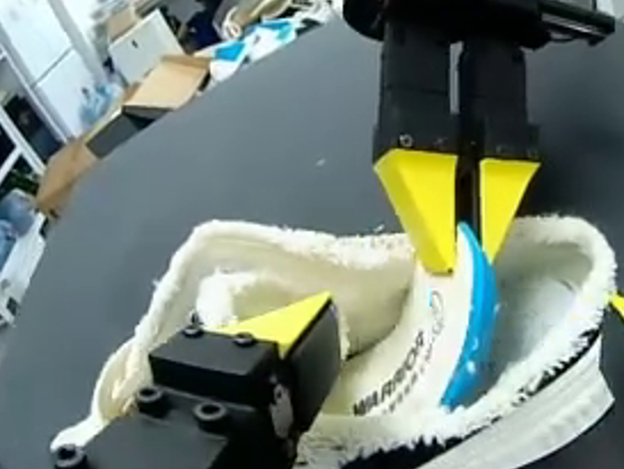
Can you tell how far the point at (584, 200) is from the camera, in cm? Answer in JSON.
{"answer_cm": 20.0}
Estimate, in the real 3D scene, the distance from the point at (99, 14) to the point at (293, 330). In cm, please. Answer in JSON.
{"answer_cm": 490.7}
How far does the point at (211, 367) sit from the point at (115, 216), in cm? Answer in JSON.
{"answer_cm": 47.0}
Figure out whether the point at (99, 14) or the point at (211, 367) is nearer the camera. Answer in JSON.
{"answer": "point at (211, 367)"}
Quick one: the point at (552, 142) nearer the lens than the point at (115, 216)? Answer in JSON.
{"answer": true}
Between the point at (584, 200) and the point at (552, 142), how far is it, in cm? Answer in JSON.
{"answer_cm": 4.9}
